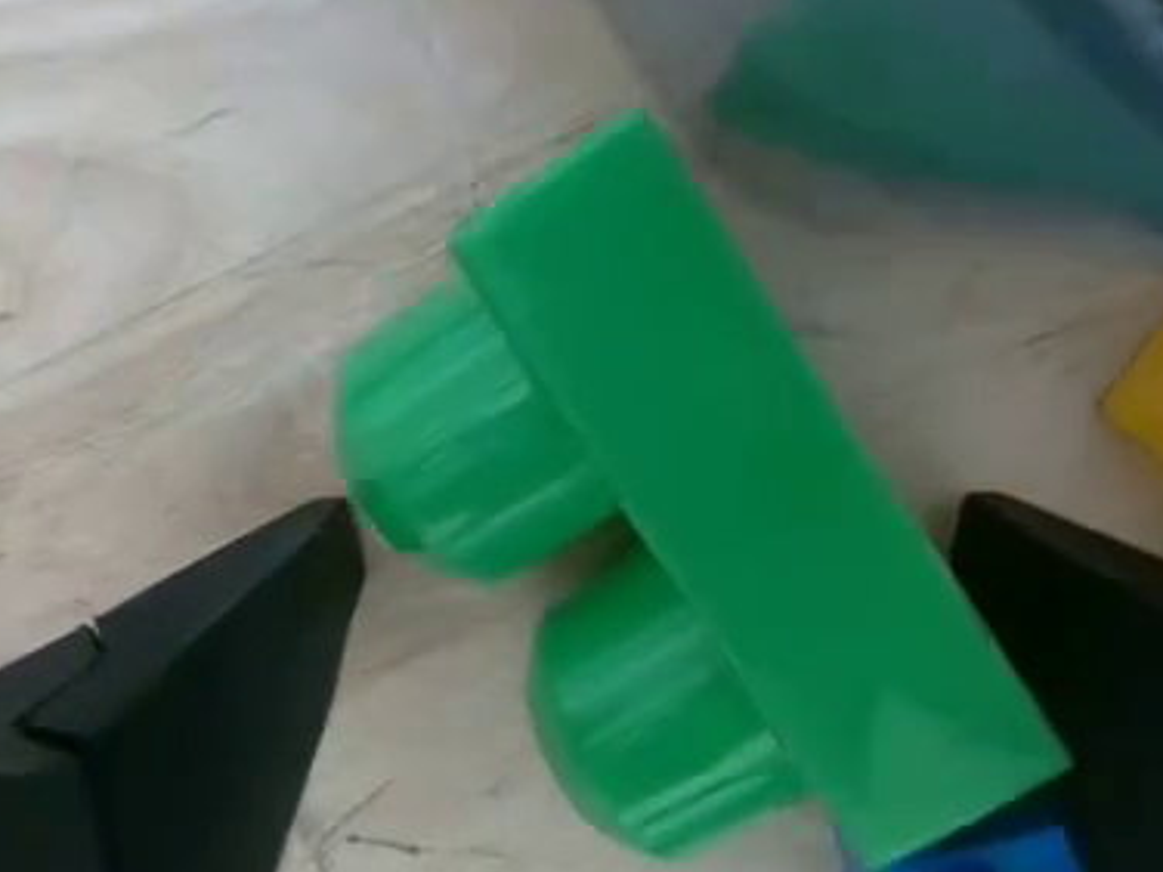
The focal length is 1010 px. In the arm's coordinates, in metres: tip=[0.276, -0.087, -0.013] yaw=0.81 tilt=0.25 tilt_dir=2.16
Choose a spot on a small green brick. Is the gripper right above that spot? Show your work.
Small green brick: pixel (685, 530)
Where the gripper would land: (645, 528)
Gap right in the picture ≈ -0.001 m
Gap up in the picture ≈ 0.009 m
Picture right, in the arm's axes = (cos(yaw), sin(yaw)) = (cos(0.81), sin(0.81)) = (0.689, 0.724)
Picture up, in the arm's axes = (-sin(yaw), cos(yaw)) = (-0.724, 0.689)
Move = gap right × picture right + gap up × picture up = -0.001 × (0.689, 0.724) + 0.009 × (-0.724, 0.689) = (-0.007, 0.005) m
New position = tip + move = (0.276, -0.087) + (-0.007, 0.005) = (0.269, -0.082) m
Distance to move = √((-0.007)² + 0.005²) = 0.009 m
Lined up (within 0.02 m)? 0.009 < 0.02, so yes
